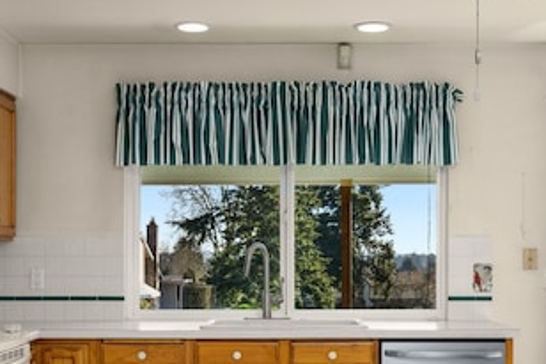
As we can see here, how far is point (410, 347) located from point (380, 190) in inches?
43.2

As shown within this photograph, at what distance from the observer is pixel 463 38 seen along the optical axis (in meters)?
5.10

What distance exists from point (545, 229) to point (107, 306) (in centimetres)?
249

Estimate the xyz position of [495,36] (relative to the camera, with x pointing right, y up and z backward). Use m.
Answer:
(1.19, 0.77, -5.02)

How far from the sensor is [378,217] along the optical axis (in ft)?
17.3

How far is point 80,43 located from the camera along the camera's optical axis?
526 cm

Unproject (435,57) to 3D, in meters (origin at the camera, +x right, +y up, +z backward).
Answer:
(0.91, 0.69, -5.27)

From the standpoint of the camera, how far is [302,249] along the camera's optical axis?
17.3 ft

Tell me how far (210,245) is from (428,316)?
130cm

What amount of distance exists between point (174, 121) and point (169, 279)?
0.89 meters

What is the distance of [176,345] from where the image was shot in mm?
4558

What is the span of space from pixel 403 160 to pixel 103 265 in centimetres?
176

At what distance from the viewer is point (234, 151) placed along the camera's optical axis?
5.15 metres

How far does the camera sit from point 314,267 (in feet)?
17.3

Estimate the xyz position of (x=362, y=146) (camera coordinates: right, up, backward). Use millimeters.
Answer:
(494, 193, -5146)

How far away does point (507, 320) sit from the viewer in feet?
16.8

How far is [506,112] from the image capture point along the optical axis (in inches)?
206

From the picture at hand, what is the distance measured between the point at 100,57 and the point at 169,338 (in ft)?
5.53
